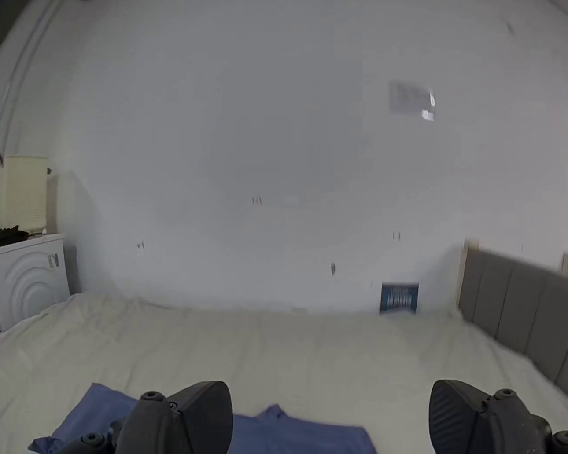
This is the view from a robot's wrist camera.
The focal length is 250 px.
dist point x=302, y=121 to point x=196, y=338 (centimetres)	95
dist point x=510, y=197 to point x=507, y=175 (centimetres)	11
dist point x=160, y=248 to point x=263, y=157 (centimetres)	67
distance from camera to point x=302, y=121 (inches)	42
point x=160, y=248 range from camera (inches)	47
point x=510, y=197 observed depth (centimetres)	91
